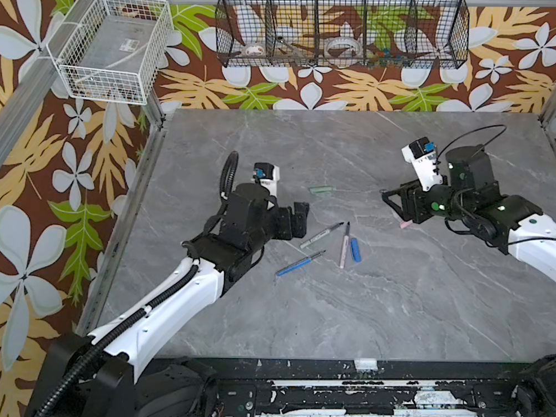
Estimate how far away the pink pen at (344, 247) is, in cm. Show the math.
True span: about 10.3 cm
Opposite edges: (344, 226), (344, 268)
Apparent span = 268 - 226 = 42 px
Focal length: about 410 px
Distance = focal length * true span / apparent span = 410 * 10.3 / 42 = 100.5 cm
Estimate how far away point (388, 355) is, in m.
0.817
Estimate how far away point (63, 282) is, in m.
0.840
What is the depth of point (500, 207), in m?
0.610
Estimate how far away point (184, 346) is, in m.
0.821
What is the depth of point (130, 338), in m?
0.449
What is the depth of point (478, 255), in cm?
95.3
